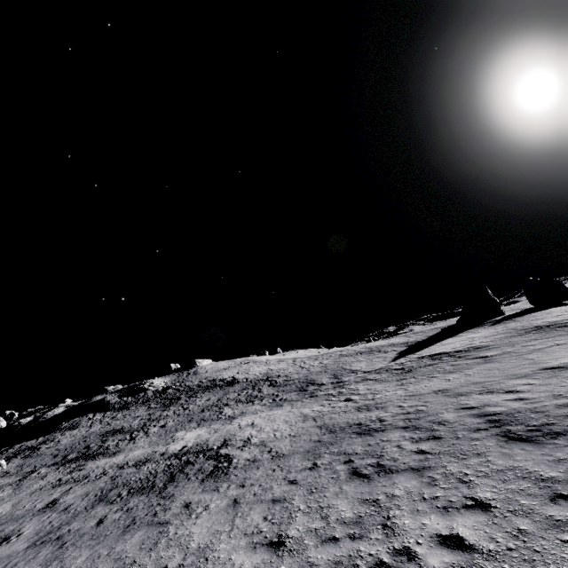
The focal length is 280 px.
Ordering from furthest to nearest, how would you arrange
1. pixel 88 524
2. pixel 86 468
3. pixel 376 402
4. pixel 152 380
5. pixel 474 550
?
1. pixel 152 380
2. pixel 86 468
3. pixel 376 402
4. pixel 88 524
5. pixel 474 550

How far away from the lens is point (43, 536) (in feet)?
38.2

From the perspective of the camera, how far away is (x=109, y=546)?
28.8ft

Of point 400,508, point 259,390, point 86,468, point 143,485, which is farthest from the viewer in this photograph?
point 259,390

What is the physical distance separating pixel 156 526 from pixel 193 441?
13.4 metres

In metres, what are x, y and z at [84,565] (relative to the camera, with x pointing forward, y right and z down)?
(8.02, -5.62, 7.95)

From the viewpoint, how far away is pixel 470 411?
1054 cm

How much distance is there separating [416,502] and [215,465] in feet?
36.5

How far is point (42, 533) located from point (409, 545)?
15543 mm

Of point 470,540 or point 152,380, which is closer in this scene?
point 470,540

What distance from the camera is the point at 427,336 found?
48.0m

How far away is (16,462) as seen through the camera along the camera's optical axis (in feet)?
108

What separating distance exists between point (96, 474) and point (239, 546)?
1972 centimetres

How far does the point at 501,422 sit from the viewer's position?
8.66 meters

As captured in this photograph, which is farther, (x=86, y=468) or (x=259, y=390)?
(x=259, y=390)

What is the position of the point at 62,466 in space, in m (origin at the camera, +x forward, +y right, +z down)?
(26.56, -20.71, 17.06)

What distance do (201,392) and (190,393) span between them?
10.6ft

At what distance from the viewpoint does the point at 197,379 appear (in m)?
59.0

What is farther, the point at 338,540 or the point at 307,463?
the point at 307,463

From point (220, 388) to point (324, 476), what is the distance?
3981 cm

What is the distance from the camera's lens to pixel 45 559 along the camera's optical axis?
9.33 m

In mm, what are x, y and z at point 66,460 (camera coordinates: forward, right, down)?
(28391, -21781, 17611)

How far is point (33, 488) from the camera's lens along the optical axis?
21.7 metres
